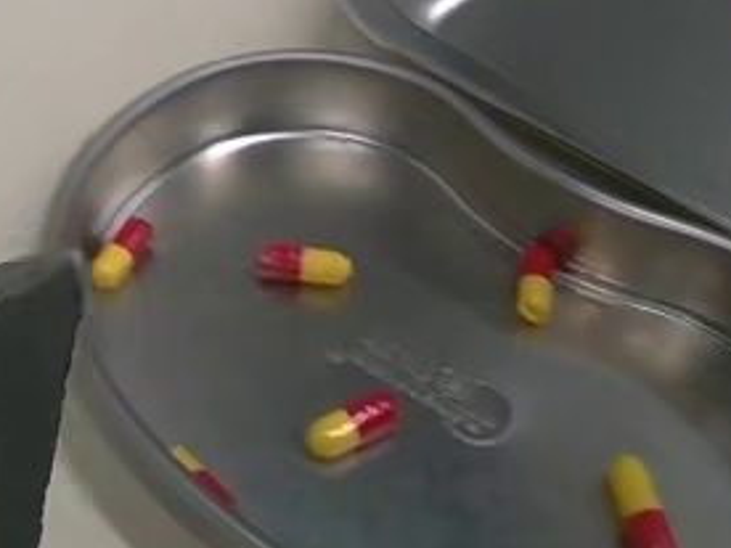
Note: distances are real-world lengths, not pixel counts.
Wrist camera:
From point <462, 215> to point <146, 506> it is 9.8 cm.
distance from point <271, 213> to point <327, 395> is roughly 5.1 cm
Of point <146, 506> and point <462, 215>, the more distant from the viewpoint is point <462, 215>.
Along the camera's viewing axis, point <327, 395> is 21.3 cm out.
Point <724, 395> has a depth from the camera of 21.1 cm.
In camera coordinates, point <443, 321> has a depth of 22.6 cm.
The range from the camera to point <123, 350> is 21.3 cm.
